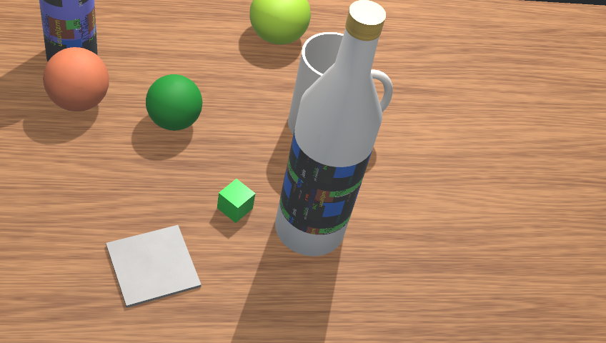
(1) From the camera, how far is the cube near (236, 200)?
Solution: The depth at the cube near (236, 200) is 870 millimetres.
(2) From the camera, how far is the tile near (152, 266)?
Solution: The depth at the tile near (152, 266) is 832 millimetres.
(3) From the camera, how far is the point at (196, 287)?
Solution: The depth at the point at (196, 287) is 828 millimetres.
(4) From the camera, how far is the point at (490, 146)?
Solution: The depth at the point at (490, 146) is 1012 millimetres.
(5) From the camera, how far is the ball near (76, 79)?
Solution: The depth at the ball near (76, 79) is 897 millimetres.
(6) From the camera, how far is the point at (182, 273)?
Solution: The depth at the point at (182, 273) is 832 millimetres.
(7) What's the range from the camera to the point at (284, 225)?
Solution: The range from the camera to the point at (284, 225) is 858 millimetres.
